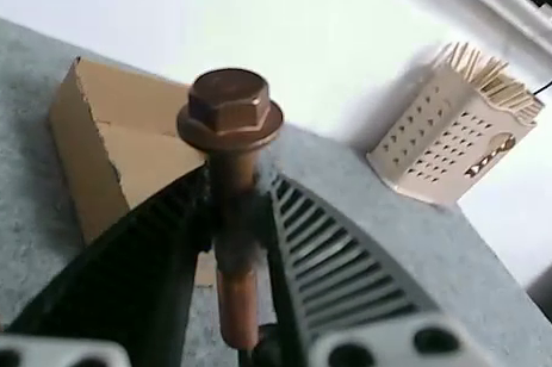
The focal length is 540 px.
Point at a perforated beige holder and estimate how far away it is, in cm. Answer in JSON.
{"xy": [454, 132], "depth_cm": 67.0}
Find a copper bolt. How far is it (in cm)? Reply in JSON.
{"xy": [231, 174], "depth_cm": 11.1}
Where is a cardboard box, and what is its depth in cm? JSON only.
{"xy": [115, 138], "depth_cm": 40.8}
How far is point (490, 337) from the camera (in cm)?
52.1
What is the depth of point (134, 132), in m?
0.430
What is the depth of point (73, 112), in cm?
34.8
